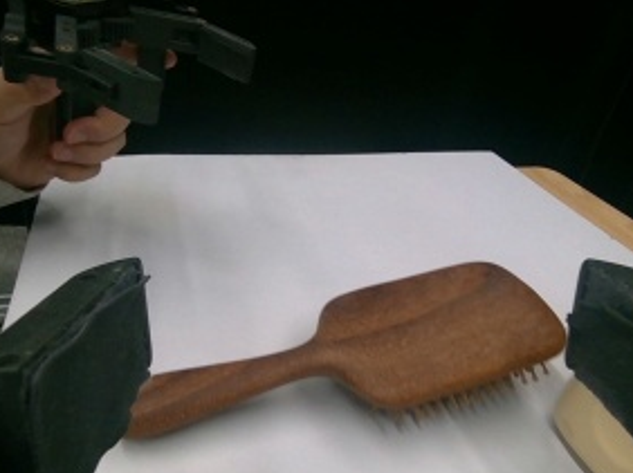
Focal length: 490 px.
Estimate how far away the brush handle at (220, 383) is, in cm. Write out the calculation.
Real size ≈ 2.1 cm
Endpoints: (213, 365), (229, 407)
Apparent size = √((229 − 213)² + (407 − 365)²) = 45 px
Depth = focal length × real size ÷ apparent size = 490 × 2.1 ÷ 45 = 22.9 cm
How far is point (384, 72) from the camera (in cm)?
85.8
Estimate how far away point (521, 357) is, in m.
0.247
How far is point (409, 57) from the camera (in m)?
0.868
